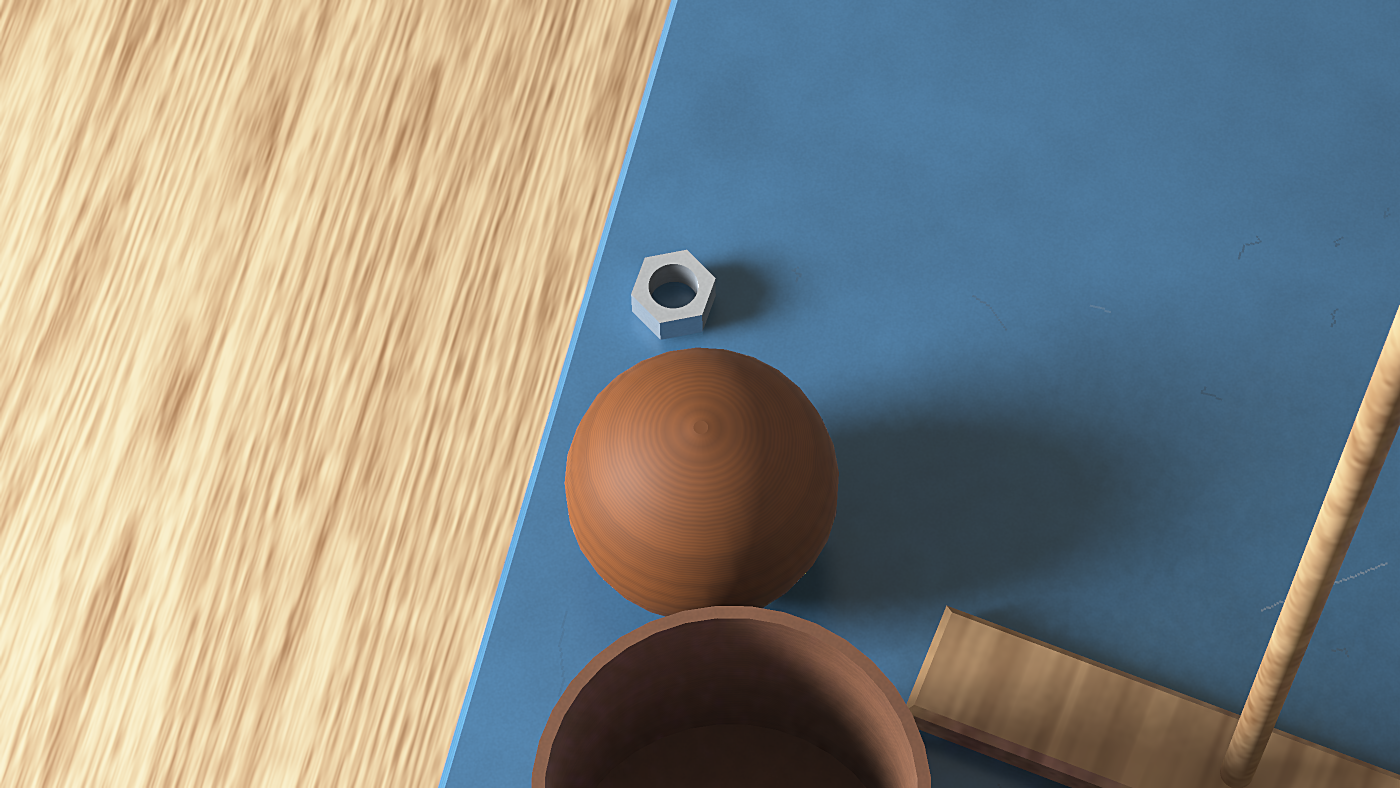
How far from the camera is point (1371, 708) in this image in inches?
33.97

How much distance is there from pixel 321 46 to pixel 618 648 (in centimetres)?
113.4

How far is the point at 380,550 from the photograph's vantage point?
5.768ft

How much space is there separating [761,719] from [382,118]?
3.450 ft

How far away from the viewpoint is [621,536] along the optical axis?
829 mm

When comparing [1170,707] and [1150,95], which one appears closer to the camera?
[1170,707]

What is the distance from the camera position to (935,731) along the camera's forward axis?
856 mm

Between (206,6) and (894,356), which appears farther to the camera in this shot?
(206,6)

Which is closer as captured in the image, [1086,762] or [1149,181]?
[1086,762]

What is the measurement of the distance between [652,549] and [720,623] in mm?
36

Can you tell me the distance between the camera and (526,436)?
178.4cm

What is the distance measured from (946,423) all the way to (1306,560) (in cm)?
19.0

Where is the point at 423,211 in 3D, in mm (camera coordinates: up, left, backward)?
(96, 145, -1839)

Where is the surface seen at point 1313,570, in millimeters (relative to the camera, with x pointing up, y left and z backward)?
(-36, -126, -718)

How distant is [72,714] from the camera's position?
172.3 centimetres

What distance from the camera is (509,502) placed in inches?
69.64

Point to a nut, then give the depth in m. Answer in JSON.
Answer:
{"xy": [673, 272], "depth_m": 0.909}

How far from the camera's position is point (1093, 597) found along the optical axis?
2.874 ft
